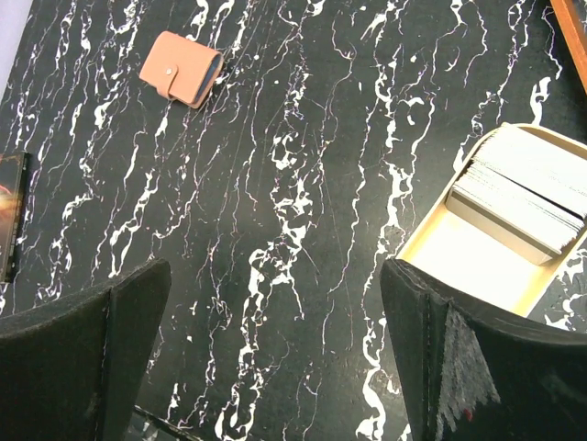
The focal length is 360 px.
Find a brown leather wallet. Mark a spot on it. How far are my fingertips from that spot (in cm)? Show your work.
Where the fingertips would meet: at (274, 264), depth: about 14.9 cm
Brown leather wallet: at (180, 66), depth: about 45.8 cm
Ahead = object depth - fingertip depth = 45.8 - 14.9 = 30.9 cm
Right of the fingertips: about -13.8 cm
Down from the fingertips: about -21.8 cm
Total distance = sqrt(ahead^2 + right^2 + down^2) = sqrt(30.9^2 + (-13.8)^2 + (-21.8)^2) = 40.3 cm
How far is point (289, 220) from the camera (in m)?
0.392
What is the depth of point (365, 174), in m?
0.369
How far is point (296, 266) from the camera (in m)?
0.380
